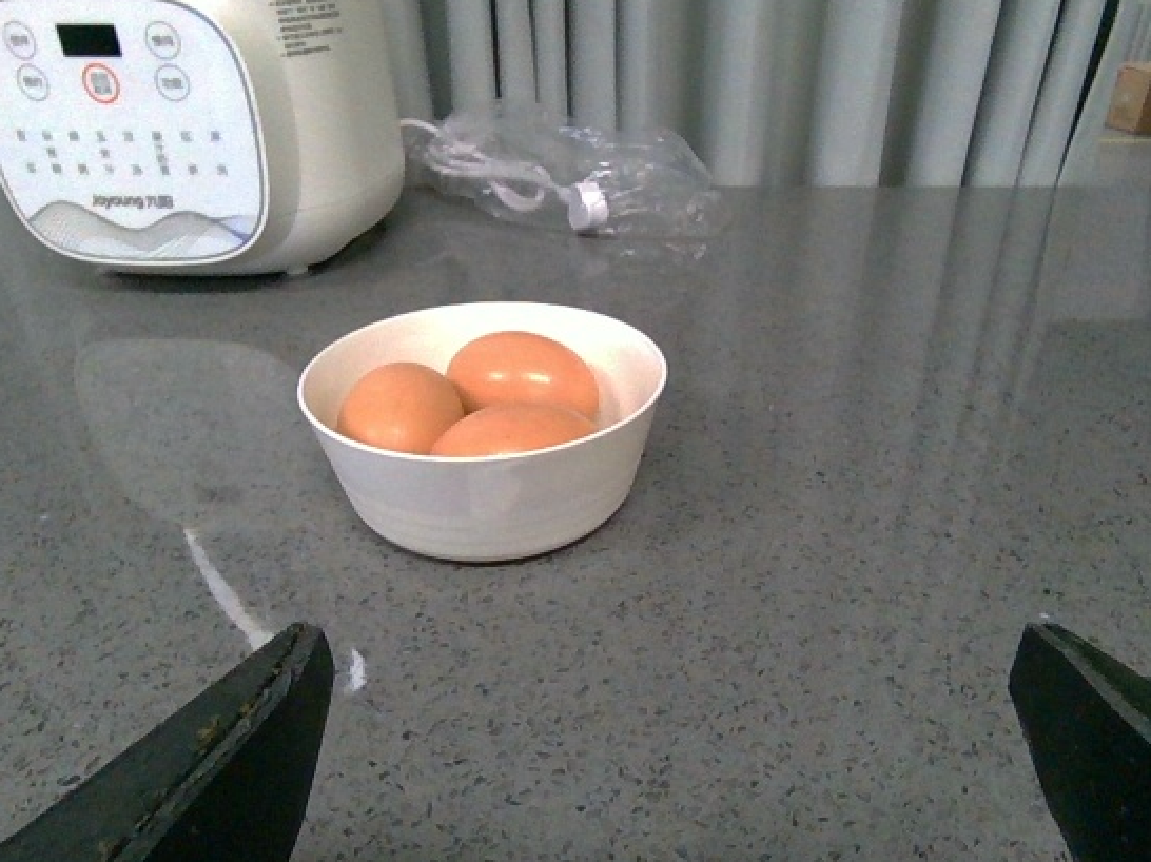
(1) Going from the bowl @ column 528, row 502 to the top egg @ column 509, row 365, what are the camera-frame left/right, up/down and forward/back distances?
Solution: left: 11 mm, up: 45 mm, forward: 56 mm
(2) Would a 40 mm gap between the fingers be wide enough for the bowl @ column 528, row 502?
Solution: no
